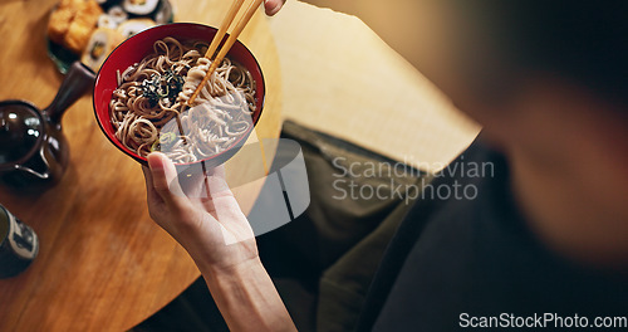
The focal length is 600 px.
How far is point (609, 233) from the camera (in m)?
0.450
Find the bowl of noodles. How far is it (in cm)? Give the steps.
Pixel: (167, 91)
Opposite edges: (94, 89), (263, 103)
Size in pixels = sqrt((263 - 94)^2 + (103 - 89)^2) = 170 px
True size ≈ 15.0 cm
Distance = focal length * true size / size in pixels = 600 * 15.0 / 170 = 52.9 cm
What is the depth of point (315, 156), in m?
0.762
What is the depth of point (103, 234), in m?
0.581
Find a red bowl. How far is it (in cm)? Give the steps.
Pixel: (145, 49)
Opposite edges: (96, 77), (263, 82)
Size in pixels = sqrt((263 - 96)^2 + (82 - 77)^2) = 167 px
True size ≈ 14.7 cm
Distance = focal length * true size / size in pixels = 600 * 14.7 / 167 = 52.8 cm
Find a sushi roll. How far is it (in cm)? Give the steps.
Pixel: (101, 47)
Opposite edges: (86, 64), (114, 30)
Size in pixels = sqrt((114 - 86)^2 + (64 - 30)^2) = 44 px
True size ≈ 4.7 cm
Distance = focal length * true size / size in pixels = 600 * 4.7 / 44 = 64.1 cm
